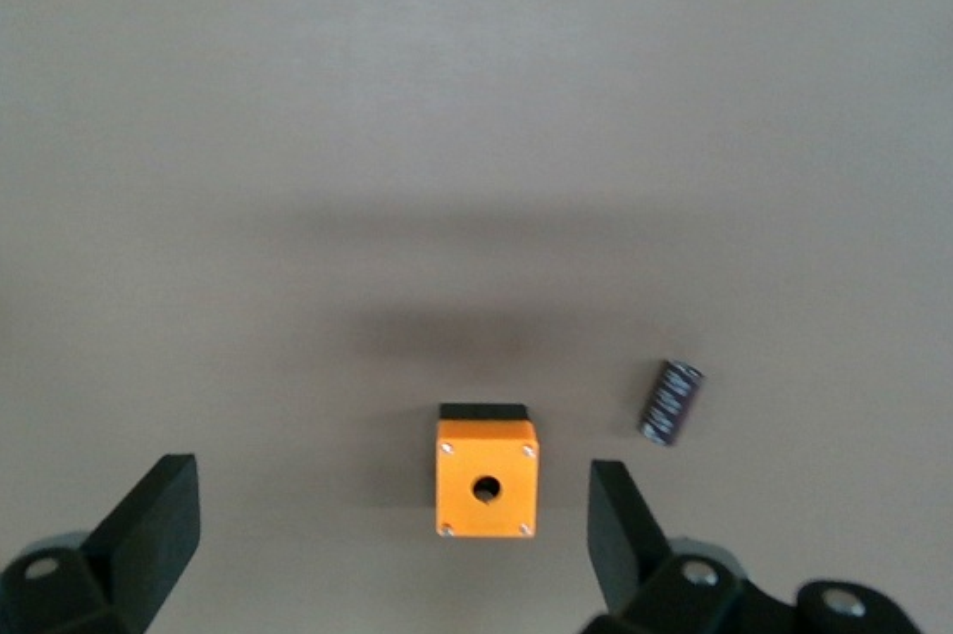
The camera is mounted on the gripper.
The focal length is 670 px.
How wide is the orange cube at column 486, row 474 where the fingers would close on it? Something like 7.5 cm.
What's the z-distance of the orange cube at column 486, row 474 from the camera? The orange cube at column 486, row 474 sits about 48.1 cm away.
